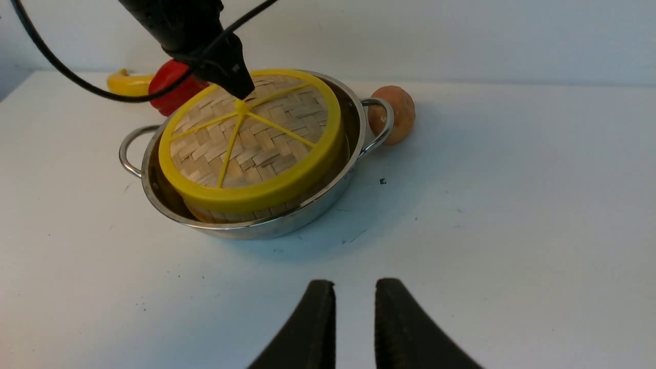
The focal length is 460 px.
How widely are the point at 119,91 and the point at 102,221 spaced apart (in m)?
0.27

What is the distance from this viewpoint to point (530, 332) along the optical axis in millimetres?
430

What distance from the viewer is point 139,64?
857 mm

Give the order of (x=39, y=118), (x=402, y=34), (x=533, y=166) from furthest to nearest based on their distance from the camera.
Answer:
(x=39, y=118) > (x=402, y=34) > (x=533, y=166)

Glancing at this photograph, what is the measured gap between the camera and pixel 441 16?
61.5cm

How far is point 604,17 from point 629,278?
0.31 metres

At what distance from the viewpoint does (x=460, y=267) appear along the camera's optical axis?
0.48m

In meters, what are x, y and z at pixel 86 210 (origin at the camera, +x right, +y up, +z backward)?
(-0.346, -0.024, -0.645)

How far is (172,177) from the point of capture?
1.706 ft

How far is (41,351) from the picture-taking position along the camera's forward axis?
20.54 inches

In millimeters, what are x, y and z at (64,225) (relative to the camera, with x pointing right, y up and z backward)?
(-372, -44, -636)

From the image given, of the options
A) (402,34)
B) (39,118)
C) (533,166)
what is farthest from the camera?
(39,118)

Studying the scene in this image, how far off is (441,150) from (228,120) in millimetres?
268

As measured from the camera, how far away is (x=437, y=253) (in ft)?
1.64

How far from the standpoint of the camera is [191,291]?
1.735ft

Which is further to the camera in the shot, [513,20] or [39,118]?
[39,118]

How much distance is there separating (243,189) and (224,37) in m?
0.15

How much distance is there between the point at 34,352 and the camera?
0.52m

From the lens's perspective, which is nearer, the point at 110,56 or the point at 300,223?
the point at 300,223

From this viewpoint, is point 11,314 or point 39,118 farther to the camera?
point 39,118

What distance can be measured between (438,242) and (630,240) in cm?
18.7

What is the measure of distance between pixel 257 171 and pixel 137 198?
237 mm

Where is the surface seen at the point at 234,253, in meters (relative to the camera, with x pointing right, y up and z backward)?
(-0.121, -0.071, -0.549)
